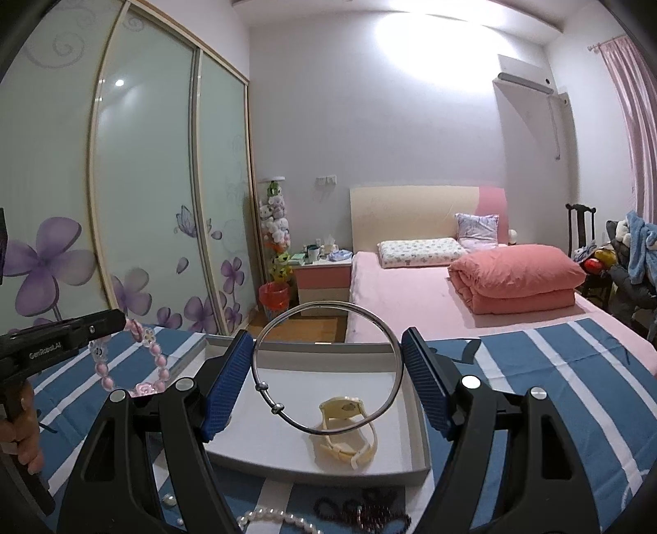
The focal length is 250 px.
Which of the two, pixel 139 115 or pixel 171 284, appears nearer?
pixel 139 115

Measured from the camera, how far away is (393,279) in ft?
5.081

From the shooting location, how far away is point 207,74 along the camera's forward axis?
1.312 meters

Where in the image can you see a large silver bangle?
(325, 369)

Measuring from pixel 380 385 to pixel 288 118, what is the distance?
235.1 cm

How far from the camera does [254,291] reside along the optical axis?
2239 millimetres

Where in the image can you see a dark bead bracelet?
(361,508)

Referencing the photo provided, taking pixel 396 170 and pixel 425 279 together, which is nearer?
pixel 425 279

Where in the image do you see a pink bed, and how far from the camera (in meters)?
(431, 295), 1.271 meters

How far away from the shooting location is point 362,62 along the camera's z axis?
179.2 centimetres

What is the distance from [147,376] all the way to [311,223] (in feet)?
6.653

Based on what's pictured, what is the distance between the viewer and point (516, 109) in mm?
1655

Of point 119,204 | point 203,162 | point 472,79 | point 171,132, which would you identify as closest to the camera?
point 119,204

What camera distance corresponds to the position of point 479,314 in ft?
3.344

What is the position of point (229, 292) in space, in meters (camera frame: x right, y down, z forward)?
(-0.740, 0.188, 1.787)

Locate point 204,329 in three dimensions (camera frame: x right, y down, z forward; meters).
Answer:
(-0.807, 0.407, 1.473)

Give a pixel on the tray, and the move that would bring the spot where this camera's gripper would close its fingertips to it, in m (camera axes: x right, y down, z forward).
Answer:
[419,436], offset (0.090, 0.133, 0.072)

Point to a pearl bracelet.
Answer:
[274, 519]

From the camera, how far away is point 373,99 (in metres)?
1.890

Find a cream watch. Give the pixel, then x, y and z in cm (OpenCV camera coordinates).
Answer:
(344, 408), at (1.7, 15.0, 23.8)

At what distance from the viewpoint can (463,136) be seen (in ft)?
6.081

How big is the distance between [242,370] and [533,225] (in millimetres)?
2828

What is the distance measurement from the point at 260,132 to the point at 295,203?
0.798 metres
